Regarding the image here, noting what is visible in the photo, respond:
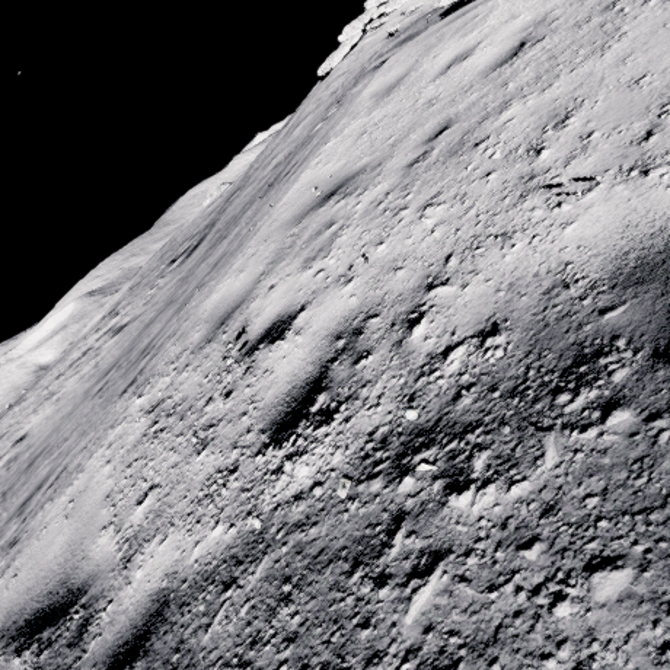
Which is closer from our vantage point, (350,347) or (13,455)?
(350,347)

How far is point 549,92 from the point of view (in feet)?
9.96

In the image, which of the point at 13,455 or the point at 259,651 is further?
the point at 13,455

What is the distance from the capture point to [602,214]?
2032 millimetres

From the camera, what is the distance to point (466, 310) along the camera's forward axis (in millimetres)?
2290

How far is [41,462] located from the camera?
9052mm

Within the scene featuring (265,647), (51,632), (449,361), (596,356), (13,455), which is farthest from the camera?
(13,455)

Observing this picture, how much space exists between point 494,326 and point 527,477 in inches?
31.6

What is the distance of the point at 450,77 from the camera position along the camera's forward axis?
5046mm

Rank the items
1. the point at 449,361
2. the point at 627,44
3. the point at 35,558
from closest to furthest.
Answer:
the point at 449,361, the point at 627,44, the point at 35,558

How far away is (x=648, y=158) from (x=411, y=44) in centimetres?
648

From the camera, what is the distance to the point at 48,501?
518 centimetres

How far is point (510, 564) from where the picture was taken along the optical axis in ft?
4.30

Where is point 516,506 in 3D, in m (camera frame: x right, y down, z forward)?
(0.54, 0.50, 1.42)

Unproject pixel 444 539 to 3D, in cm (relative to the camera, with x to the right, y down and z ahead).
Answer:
(35, 63, 153)

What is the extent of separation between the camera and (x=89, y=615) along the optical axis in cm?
302

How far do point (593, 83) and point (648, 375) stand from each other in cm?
226

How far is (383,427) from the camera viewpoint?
2.21 metres

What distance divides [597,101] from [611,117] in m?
0.25

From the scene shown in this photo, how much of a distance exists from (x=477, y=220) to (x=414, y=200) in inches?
33.5

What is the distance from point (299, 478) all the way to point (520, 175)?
212 cm

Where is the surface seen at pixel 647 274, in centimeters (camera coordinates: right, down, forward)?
(118, -23, 169)

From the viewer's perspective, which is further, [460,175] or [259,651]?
[460,175]
